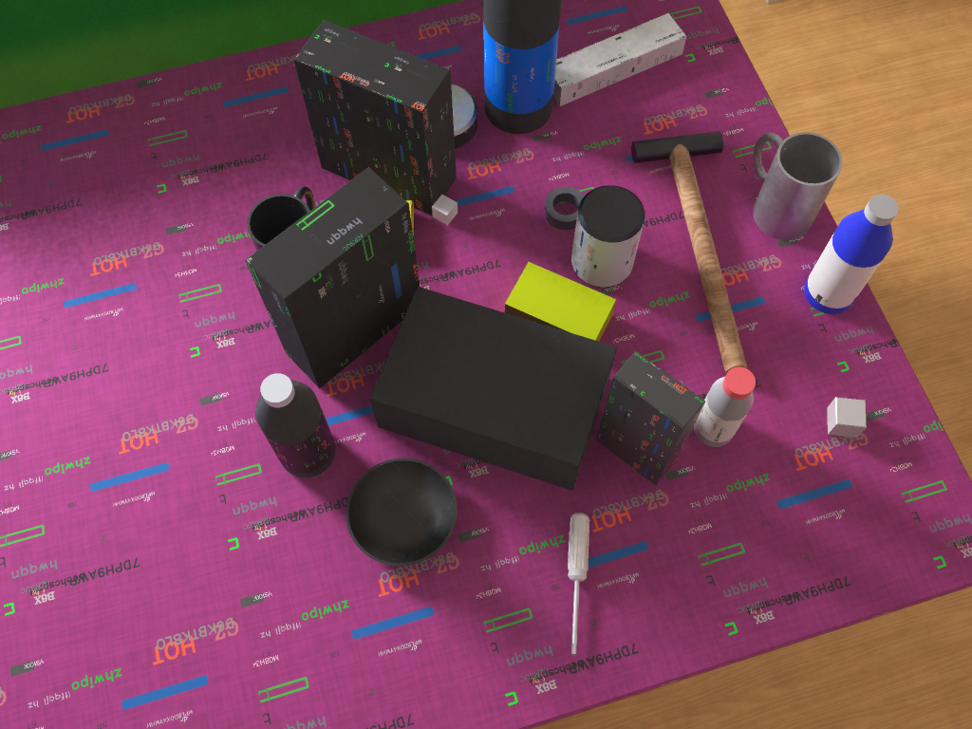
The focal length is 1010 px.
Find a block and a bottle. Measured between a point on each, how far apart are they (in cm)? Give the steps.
Block: at (846, 417), depth ≈ 109.3 cm
Bottle: at (725, 407), depth ≈ 102.5 cm
Offset in the image plane ≈ 14.7 cm
Depth offset = 109.3 - 102.5 = 6.8 cm
Straight-line distance = √(offset in the image plane² + depth offset²) = √(14.7² + 6.8²) = 16.2 cm
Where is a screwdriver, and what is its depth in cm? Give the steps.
Location: (577, 563)
Edge pixels: (574, 654), (579, 513)
Size in pixels = √((579 - 574)² + (654 - 513)²) = 141 px
True size ≈ 14.3 cm
Depth = focal length × true size / size in pixels = 1010 × 14.3 / 141 = 102.4 cm
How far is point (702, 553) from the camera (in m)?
1.064
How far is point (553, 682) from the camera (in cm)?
101.1
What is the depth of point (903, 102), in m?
2.436
